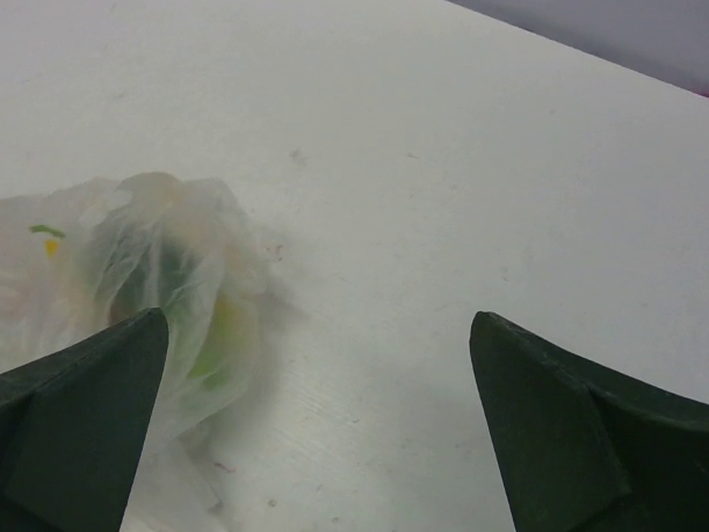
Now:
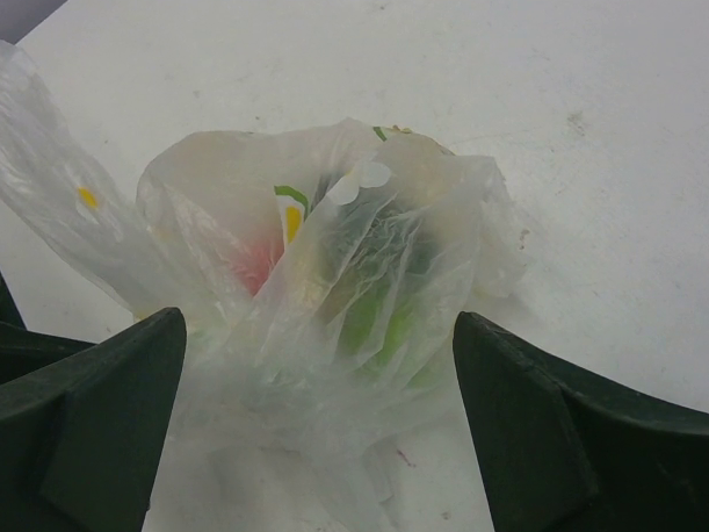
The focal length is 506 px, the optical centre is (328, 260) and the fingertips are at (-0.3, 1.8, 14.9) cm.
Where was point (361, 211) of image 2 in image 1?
[110, 228]
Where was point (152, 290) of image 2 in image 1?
out of view
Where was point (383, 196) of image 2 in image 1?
[128, 214]
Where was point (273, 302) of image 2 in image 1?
[40, 311]
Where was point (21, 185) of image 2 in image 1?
out of view
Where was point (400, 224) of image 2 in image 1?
[147, 233]
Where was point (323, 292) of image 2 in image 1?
[86, 293]
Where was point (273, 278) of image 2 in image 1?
[37, 292]
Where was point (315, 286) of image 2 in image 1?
[78, 290]
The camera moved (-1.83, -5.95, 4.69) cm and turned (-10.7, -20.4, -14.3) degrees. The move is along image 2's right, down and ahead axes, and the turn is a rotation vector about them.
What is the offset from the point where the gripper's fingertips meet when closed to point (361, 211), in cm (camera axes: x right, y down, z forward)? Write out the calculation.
Same point in image 1: (110, 228)
Lens distortion: small
Corrected for the turn = (110, 228) rotated by (10.7, 20.4, 14.3) degrees = (322, 108)
Disparity in y = 108 - 211 = -103 px
Pixels from centre = 108 - 260 = -152 px
Depth = (focal length * move down - pixels from centre * move ahead) / disparity = (506 * (-5.95) - (-152) * 4.69) / (-103) = (-3010.7 - (-712.88)) / (-103) = -2297.82 / (-103) = 22.3 cm
Right of the camera = (x - centre x) * depth / focal length = (361 - 328) * 22.3 / 506 = 1.5 cm
Down from the camera = (y - centre y) * depth / focal length = (211 - 260) * 22.3 / 506 = -2.2 cm
From the fingertips = (right, down, depth) - fingertips = (1.5, -2.2, 22.3) - (-0.3, 1.8, 14.9) = (1.8, -4.0, 7.4) cm
Between the fingers? no
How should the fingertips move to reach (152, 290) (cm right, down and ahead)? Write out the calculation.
Same point in image 1: out of view, so can't triangulate
Depth ≈ 21.5 cm
Right of the camera = (x - centre x) * depth / focal length = (152 - 328) * 21.5 / 506 = -7.5 cm
Down from the camera = (y - centre y) * depth / focal length = (290 - 260) * 21.5 / 506 = 1.3 cm
From the fingertips = (right, down, depth) - fingertips = (-7.5, 1.3, 21.5) - (-0.3, 1.8, 14.9) = (-7.2, -0.5, 6.6) cm
Between the fingers? no
